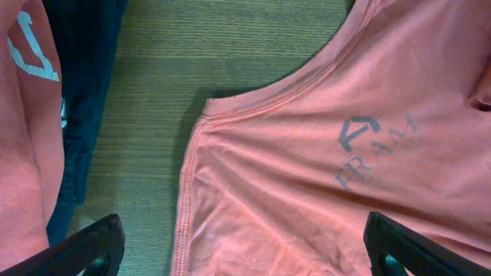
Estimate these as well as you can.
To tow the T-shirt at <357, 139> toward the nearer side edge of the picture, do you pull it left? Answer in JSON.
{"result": "no"}
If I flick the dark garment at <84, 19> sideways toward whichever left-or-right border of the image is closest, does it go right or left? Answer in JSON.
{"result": "left"}
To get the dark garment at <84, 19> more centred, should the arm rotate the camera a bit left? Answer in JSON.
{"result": "yes"}
